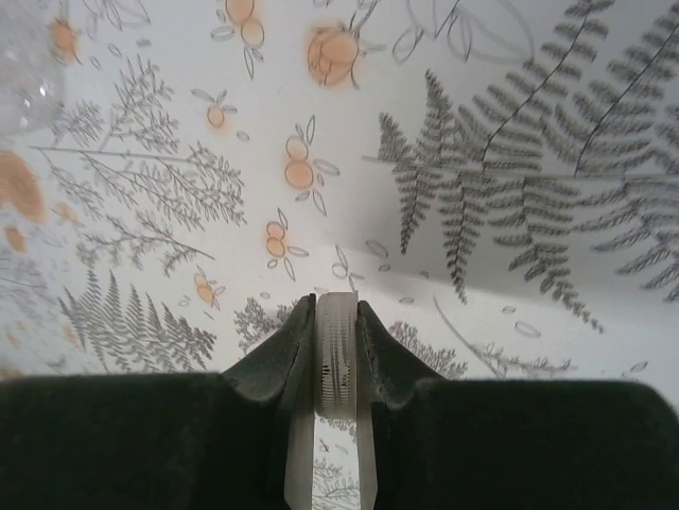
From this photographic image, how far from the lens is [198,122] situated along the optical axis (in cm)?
17.3

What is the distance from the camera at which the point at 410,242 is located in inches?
5.93

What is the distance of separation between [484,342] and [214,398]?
0.135 m

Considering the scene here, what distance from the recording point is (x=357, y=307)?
5.17 inches

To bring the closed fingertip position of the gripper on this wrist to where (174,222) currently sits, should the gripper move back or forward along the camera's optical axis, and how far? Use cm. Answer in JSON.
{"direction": "forward", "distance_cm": 5.8}

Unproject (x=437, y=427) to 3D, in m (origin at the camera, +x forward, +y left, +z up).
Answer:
(0.035, -0.008, -0.015)

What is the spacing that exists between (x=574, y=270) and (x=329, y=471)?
0.177 m

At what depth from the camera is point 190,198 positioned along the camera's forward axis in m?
0.194

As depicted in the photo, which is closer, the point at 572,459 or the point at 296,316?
the point at 572,459

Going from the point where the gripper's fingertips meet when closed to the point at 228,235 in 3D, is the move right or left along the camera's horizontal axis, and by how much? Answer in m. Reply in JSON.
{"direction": "left", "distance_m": 0.050}

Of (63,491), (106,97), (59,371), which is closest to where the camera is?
(63,491)

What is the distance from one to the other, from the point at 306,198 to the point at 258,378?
9.7 cm

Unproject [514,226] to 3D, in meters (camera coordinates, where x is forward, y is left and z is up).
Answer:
(0.131, -0.054, 0.008)

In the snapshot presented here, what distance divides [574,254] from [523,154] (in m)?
0.034

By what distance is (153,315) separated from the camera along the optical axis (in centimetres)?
25.2

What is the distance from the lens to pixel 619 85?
0.343 feet

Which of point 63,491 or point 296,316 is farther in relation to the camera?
point 296,316

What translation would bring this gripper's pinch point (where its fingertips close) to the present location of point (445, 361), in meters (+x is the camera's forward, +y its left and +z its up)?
(0.016, -0.043, -0.024)

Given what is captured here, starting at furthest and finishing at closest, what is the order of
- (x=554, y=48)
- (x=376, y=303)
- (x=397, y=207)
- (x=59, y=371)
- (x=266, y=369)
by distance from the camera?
(x=59, y=371)
(x=376, y=303)
(x=397, y=207)
(x=554, y=48)
(x=266, y=369)

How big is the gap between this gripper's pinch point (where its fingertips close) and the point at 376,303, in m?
0.026

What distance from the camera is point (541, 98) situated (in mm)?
113

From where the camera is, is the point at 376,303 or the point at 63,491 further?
the point at 376,303

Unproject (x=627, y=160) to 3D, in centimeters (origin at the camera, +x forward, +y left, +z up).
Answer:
(11.0, -7.6, 2.5)

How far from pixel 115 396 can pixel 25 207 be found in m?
0.305

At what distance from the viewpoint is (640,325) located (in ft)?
0.413

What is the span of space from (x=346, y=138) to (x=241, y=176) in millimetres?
53

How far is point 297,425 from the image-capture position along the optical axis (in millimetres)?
71
